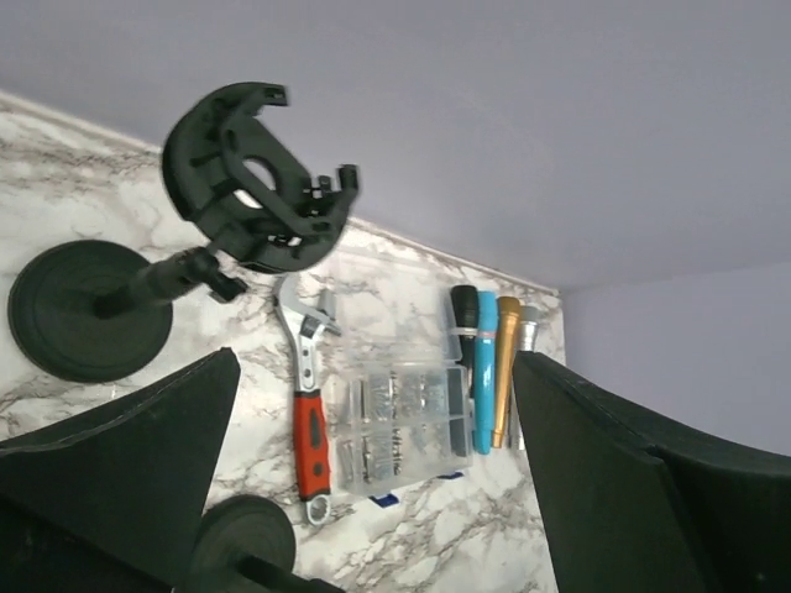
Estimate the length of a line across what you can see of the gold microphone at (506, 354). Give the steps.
Actual span ≈ 23.3 cm
Opposite edges: (501, 448), (510, 296)
Span in pixels = √((510 - 501)² + (448 - 296)²) = 152 px
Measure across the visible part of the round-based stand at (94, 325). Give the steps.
Actual span ≈ 10.6 cm
Opposite edges: (54, 247), (121, 377)
Span in pixels = √((121 - 54)² + (377 - 247)²) = 146 px
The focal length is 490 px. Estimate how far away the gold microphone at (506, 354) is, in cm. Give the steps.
Depth = focal length × actual span / span in pixels = 490 × 23.3 / 152 = 75.1 cm
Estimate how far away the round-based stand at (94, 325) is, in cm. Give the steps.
Depth = focal length × actual span / span in pixels = 490 × 10.6 / 146 = 35.6 cm
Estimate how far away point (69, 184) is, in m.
0.37
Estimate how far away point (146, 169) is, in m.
0.41
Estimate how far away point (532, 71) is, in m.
0.34
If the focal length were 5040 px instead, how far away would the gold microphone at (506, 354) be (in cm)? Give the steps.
Depth = focal length × actual span / span in pixels = 5040 × 23.3 / 152 = 772.6 cm
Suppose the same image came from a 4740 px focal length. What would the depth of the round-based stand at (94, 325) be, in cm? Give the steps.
Depth = focal length × actual span / span in pixels = 4740 × 10.6 / 146 = 344.1 cm
